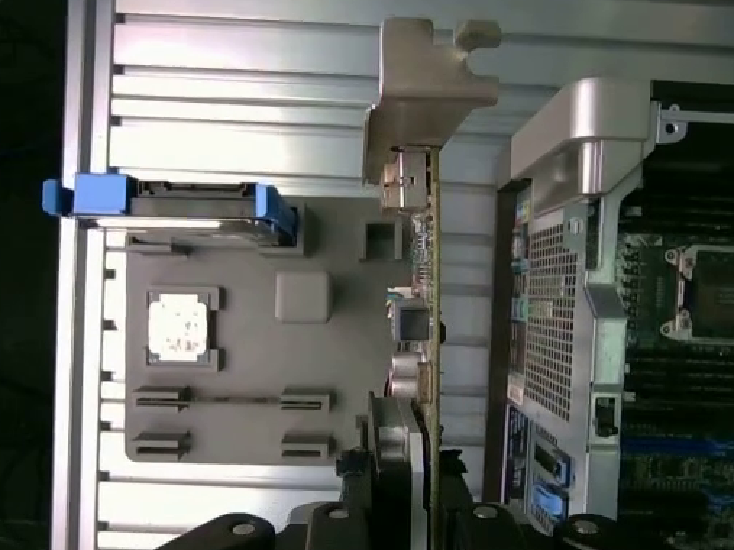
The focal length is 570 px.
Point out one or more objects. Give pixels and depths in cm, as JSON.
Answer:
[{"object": "tray", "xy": [258, 366], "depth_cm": 44.1}, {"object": "gpu", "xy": [419, 323], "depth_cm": 14.9}, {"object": "computer case", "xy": [553, 310], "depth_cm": 33.8}]

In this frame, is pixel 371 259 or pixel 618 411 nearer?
pixel 618 411

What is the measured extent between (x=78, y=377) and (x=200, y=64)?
0.869 ft

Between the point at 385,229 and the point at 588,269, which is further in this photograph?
the point at 385,229

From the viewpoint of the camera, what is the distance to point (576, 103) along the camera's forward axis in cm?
28.8

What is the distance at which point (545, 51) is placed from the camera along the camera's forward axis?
0.46 meters

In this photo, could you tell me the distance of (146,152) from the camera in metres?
0.45

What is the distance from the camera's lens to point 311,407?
1.367 feet

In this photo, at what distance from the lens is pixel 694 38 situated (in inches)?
18.12

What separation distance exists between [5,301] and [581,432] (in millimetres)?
1368

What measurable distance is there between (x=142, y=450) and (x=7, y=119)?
1191 mm

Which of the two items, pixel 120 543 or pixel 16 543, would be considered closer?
pixel 120 543

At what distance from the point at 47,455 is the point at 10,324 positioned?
0.31 m

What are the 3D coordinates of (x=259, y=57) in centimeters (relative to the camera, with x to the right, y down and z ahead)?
(-8.4, -17.1, 45.4)

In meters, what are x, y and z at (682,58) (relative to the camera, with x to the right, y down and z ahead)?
(0.253, -0.174, 0.460)

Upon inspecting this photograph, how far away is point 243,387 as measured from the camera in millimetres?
441

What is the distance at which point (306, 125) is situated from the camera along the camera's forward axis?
1.489ft

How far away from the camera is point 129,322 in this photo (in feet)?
1.44
